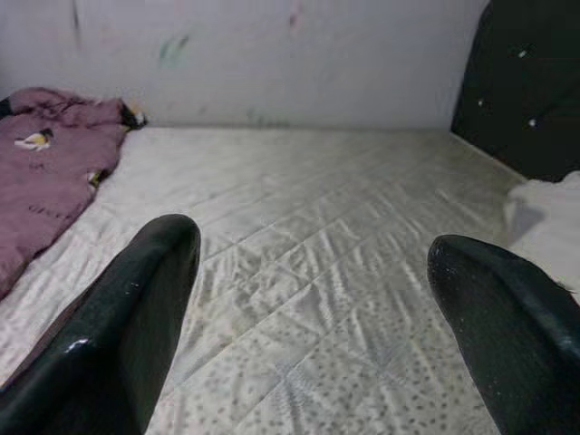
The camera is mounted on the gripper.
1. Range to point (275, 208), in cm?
That's 88.4 centimetres.
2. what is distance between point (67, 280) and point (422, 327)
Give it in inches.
Looks like 23.7 inches.
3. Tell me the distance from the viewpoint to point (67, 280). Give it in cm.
About 63.7 centimetres from the camera.
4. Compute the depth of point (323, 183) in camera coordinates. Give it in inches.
Depth: 40.3 inches.
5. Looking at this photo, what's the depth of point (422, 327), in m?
0.585 metres from the camera.
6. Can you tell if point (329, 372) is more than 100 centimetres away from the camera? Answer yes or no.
no
